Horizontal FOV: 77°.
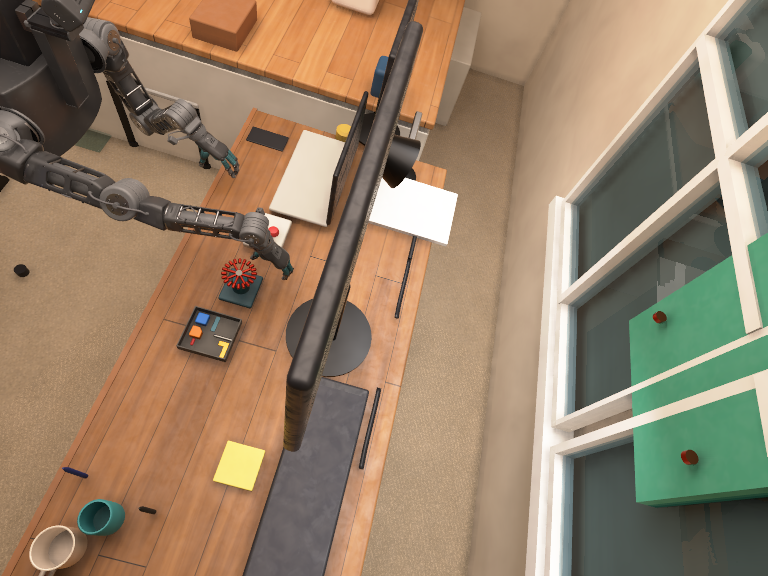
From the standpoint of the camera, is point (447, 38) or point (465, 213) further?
point (465, 213)

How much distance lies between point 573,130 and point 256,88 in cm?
148.2

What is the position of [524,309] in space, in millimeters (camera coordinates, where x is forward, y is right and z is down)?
(2235, 652, 100)

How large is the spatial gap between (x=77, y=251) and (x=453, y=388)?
6.361 feet

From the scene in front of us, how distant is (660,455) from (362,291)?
39.26 inches

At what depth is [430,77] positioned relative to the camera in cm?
222.9

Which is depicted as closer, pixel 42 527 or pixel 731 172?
pixel 731 172

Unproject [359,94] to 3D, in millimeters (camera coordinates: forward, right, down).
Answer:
(2086, -106, -839)

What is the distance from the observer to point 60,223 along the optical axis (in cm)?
237.1

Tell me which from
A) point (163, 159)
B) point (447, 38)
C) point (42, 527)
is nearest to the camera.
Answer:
point (42, 527)

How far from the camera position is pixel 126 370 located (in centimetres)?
140.5

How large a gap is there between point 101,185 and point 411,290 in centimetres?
99.4

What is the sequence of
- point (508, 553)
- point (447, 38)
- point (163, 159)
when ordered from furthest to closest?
1. point (163, 159)
2. point (447, 38)
3. point (508, 553)

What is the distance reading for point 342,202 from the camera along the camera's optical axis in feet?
6.028

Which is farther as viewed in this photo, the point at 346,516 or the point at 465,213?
the point at 465,213

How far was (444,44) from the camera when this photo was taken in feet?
7.760

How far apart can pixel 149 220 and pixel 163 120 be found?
1.552ft

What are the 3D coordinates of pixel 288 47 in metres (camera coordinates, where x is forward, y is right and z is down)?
(2.139, -0.424, -1.068)

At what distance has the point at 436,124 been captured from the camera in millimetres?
3208

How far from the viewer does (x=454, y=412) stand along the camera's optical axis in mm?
2309

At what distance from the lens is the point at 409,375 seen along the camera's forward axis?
7.718ft

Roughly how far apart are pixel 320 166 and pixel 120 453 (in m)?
1.166

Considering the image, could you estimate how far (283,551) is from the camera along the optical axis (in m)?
1.227
